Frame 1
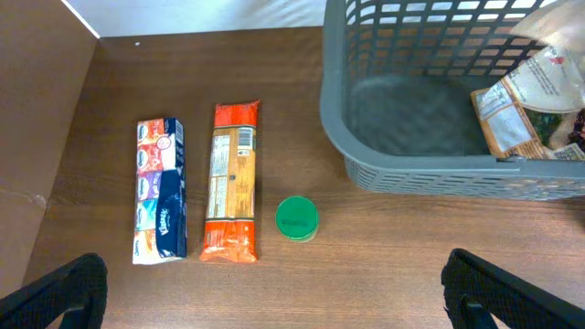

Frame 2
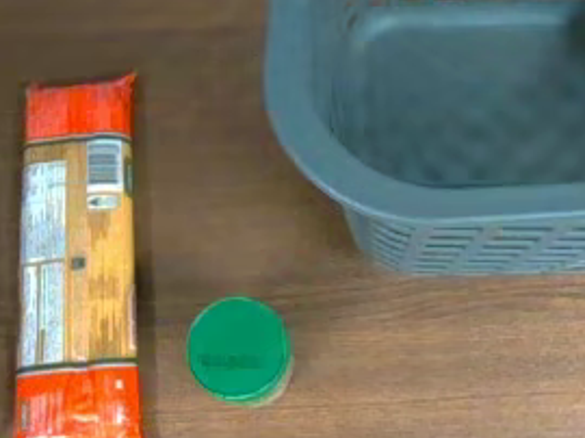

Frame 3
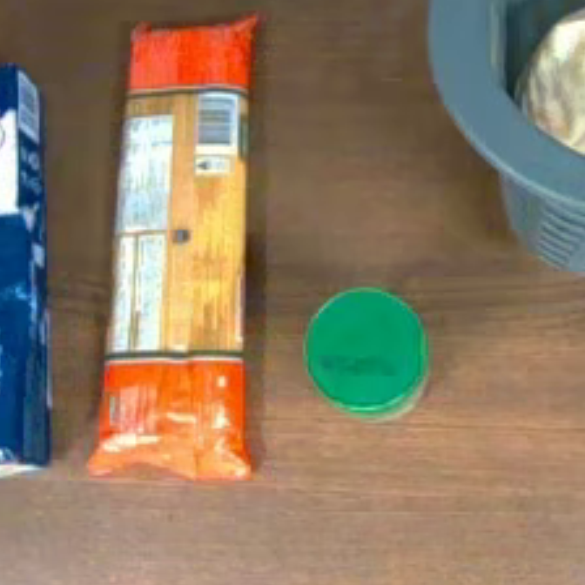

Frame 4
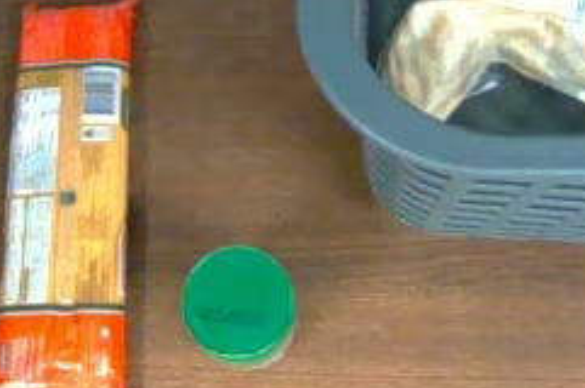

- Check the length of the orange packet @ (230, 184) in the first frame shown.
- 296mm
